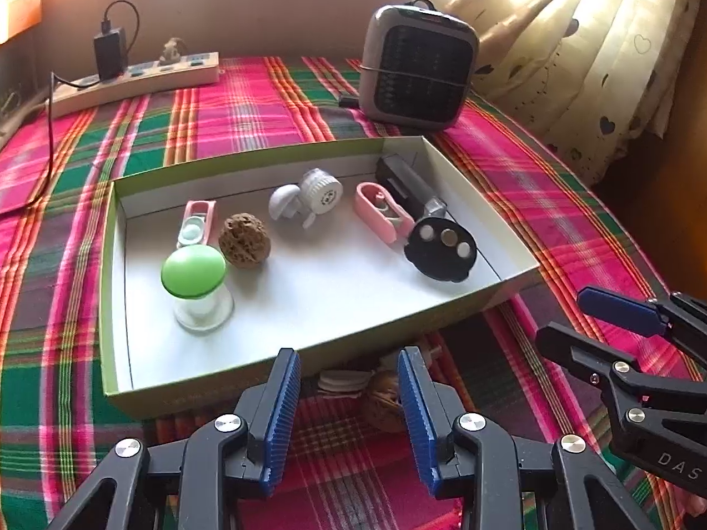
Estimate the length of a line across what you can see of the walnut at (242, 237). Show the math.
True size ≈ 3.1 cm
Edges: (231, 216), (256, 265)
Size in pixels = √((256 - 231)² + (265 - 216)²) = 55 px
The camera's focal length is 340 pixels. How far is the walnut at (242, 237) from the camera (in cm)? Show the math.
Depth = focal length · true size / size in pixels = 340 · 3.1 / 55 = 19.2 cm
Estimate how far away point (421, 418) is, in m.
0.08
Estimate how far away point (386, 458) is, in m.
0.14
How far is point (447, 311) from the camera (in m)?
0.17
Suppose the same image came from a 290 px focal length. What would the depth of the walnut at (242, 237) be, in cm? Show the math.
Depth = focal length · true size / size in pixels = 290 · 3.1 / 55 = 16.3 cm
